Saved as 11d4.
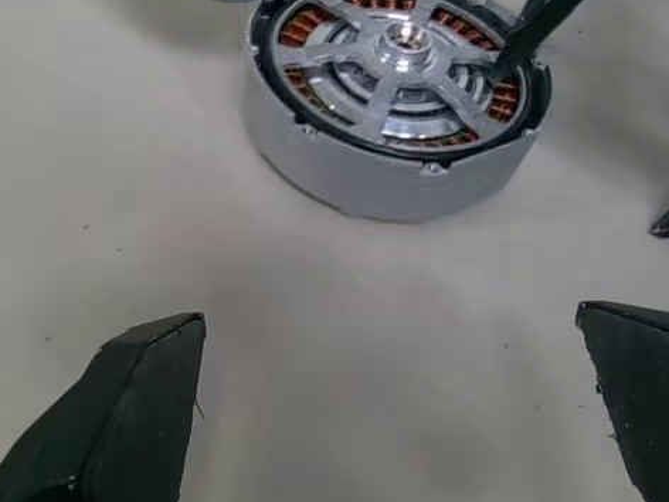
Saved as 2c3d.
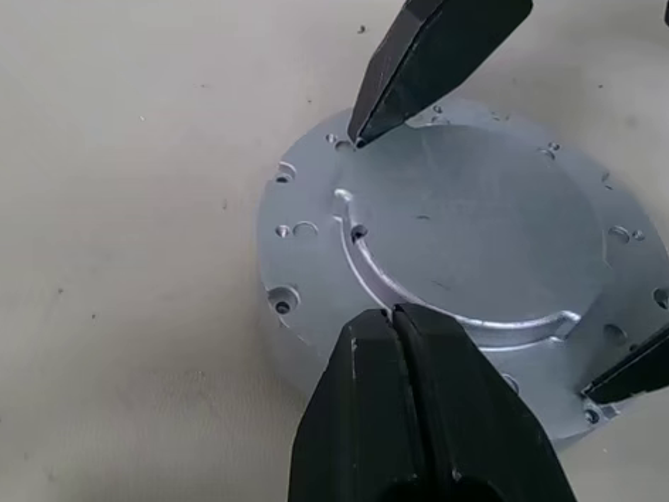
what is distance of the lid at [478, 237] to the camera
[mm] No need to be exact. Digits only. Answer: 122
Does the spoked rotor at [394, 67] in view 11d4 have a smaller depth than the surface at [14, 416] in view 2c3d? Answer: Nope.
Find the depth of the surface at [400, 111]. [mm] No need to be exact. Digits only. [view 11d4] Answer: 161
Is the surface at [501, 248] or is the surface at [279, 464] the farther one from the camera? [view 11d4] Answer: surface at [501, 248]
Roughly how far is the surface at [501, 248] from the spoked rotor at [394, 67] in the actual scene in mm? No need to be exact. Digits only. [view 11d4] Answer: 64
